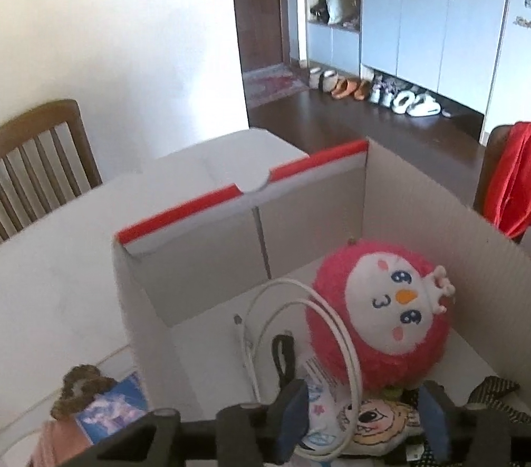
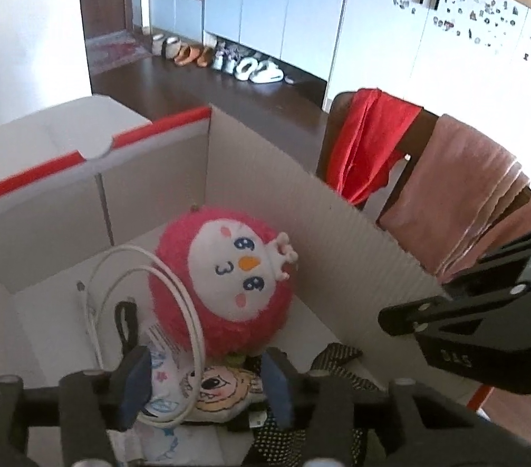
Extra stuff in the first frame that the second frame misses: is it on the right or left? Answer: left
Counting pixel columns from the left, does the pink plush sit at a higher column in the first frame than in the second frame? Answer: yes
